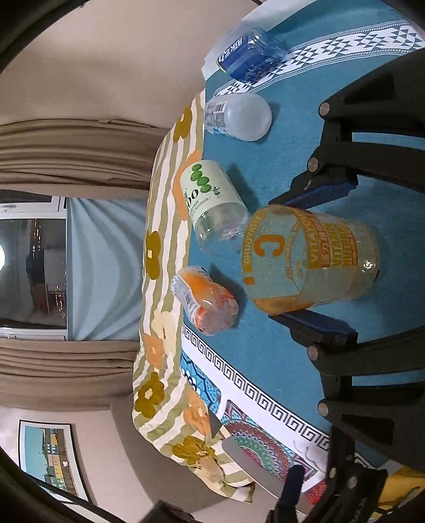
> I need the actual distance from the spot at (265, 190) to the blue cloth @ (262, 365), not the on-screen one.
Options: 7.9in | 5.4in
7.9in
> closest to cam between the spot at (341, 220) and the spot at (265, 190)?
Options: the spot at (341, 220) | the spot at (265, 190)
the spot at (341, 220)
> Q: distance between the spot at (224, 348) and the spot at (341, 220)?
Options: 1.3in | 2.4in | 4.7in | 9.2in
9.2in
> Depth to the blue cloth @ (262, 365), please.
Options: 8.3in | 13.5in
8.3in
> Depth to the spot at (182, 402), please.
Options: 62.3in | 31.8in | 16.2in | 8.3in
31.8in
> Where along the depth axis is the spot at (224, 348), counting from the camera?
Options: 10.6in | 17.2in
10.6in
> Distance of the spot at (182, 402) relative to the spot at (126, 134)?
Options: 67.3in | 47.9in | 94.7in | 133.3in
67.3in
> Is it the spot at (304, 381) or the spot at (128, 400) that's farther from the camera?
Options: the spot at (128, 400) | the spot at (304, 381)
the spot at (128, 400)
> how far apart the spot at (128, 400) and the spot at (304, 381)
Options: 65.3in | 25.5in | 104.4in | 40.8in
65.3in
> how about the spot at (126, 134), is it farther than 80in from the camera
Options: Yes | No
No
